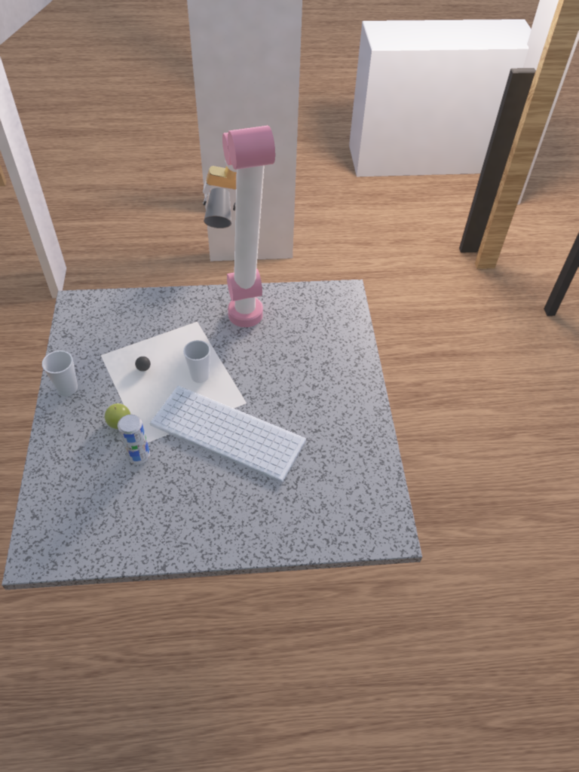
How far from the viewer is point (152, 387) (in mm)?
1699

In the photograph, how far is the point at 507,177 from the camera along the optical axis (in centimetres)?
281.2

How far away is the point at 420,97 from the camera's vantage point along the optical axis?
3.32 m

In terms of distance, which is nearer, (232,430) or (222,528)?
(222,528)

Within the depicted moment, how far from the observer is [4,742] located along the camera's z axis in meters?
1.91

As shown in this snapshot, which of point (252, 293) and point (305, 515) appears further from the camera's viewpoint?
point (252, 293)

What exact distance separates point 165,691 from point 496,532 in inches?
48.27

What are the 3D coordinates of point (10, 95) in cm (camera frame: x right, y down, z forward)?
(-102.7, -106.8, 245.3)

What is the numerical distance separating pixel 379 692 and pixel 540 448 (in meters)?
1.13

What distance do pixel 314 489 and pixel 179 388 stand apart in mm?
432

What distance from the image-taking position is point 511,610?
2187 mm

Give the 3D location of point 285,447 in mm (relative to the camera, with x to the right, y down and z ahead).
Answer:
(-10, 145, 1576)

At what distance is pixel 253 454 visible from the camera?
61.52 inches

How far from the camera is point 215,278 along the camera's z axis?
123.19 inches

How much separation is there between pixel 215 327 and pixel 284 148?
1250 mm

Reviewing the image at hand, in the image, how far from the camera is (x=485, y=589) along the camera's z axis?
7.313 ft

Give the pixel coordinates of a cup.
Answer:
(64, 378)
